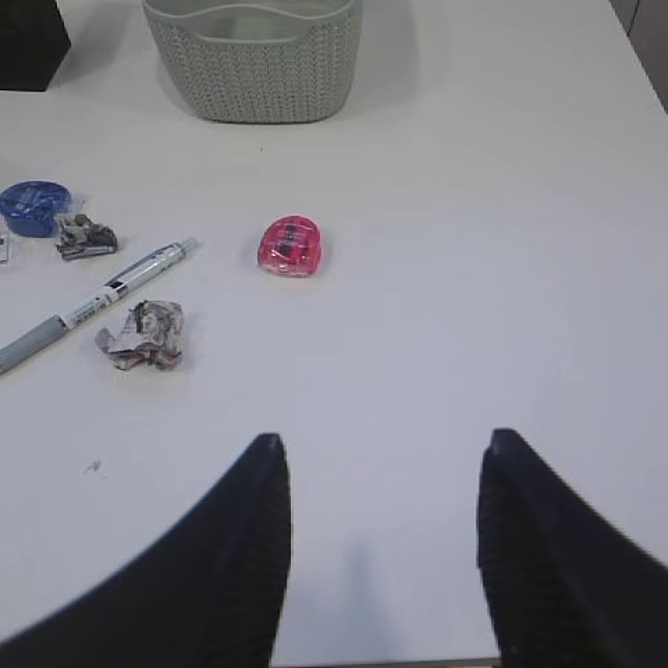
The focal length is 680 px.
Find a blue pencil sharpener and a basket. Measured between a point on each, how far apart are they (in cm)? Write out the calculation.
Blue pencil sharpener: pixel (31, 205), depth ≈ 44.3 cm
Basket: pixel (263, 61), depth ≈ 47.3 cm
Offset in the image plane ≈ 17.7 cm
Depth offset = 47.3 − 44.3 = 3.0 cm
Total distance = √(offset in the image plane² + depth offset²) = √(17.7² + 3.0²) = 18.0 cm
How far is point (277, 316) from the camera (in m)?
0.412
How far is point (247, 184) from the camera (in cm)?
48.7
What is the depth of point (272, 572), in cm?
10.1
